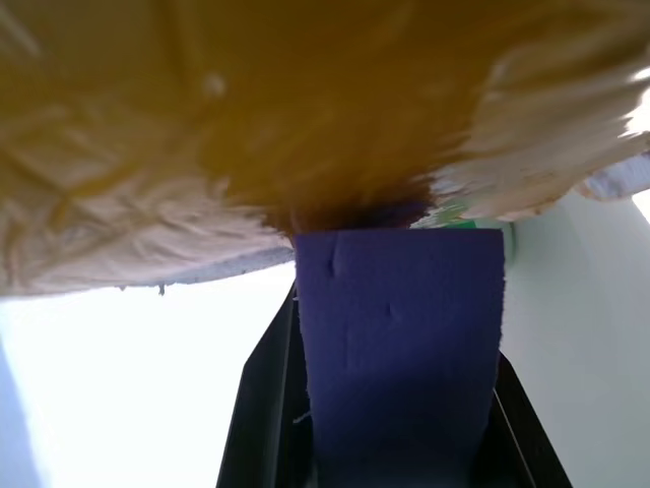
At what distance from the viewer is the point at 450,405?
0.061m

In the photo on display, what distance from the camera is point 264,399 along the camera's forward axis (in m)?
0.065

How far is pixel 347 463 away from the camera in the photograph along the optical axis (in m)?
0.062

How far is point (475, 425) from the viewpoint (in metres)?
0.063

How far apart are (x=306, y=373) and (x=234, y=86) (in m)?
0.045

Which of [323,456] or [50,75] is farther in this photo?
[323,456]

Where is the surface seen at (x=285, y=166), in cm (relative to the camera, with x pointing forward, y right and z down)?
(5.4, -0.5, -1.1)

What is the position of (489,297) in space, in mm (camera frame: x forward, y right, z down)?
(60, 24, 8)

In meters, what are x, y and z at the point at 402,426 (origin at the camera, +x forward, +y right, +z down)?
(0.062, 0.012, 0.028)

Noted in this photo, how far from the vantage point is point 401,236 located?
5.7 cm

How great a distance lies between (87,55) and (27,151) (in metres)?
0.019

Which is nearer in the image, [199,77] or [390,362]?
[199,77]

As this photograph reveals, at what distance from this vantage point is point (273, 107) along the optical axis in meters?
0.042

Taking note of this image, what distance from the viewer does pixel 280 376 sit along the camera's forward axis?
0.221 feet

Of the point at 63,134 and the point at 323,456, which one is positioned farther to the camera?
the point at 323,456

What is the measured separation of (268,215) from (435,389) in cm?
3.9

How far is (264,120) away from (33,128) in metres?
0.022

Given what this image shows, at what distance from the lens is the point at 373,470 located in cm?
6.3

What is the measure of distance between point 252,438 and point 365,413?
0.018m

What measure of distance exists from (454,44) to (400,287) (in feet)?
0.107

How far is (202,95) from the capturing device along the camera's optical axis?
0.124ft
